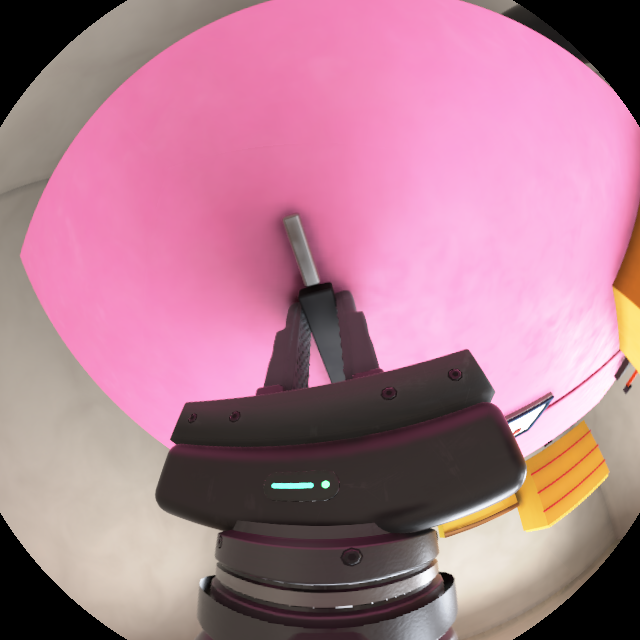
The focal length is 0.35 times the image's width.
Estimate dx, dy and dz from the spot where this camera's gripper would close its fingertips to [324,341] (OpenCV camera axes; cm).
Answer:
(0.1, 2.2, 0.0)

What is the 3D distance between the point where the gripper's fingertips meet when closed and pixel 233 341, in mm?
77

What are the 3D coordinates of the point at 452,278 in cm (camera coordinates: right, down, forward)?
(9.4, -3.0, 14.0)

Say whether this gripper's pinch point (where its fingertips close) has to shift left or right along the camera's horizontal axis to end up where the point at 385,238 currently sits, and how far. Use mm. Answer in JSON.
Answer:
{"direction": "right", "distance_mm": 38}

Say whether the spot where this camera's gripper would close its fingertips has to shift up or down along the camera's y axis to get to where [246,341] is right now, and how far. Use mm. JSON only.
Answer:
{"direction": "down", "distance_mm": 25}

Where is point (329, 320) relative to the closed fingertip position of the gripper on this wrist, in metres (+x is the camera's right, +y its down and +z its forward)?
(0.004, 0.008, -0.009)

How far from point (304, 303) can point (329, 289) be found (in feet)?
0.058

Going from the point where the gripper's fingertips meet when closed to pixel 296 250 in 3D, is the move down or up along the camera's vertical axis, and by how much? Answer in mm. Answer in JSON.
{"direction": "up", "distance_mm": 32}

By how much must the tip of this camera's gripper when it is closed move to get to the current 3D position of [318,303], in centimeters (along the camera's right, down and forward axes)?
(-0.3, -0.2, -1.6)

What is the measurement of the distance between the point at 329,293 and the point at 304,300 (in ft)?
0.052

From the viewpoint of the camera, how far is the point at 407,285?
14.4 cm

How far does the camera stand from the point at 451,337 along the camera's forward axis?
170 mm

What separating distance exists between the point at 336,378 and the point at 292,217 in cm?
12.4

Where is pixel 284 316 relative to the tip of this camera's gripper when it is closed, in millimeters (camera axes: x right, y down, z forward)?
(-27, 5, 3)

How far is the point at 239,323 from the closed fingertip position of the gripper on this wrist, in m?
0.063

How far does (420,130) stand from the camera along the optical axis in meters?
0.087

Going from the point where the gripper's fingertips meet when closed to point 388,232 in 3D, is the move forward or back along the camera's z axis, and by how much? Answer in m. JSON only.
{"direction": "back", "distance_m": 0.030}

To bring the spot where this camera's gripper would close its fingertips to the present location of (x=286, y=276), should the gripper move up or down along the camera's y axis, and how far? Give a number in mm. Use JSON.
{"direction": "up", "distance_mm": 20}

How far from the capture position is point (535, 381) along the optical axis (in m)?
0.223

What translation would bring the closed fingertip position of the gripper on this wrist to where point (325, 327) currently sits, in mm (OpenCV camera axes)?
(2, 13, -6)
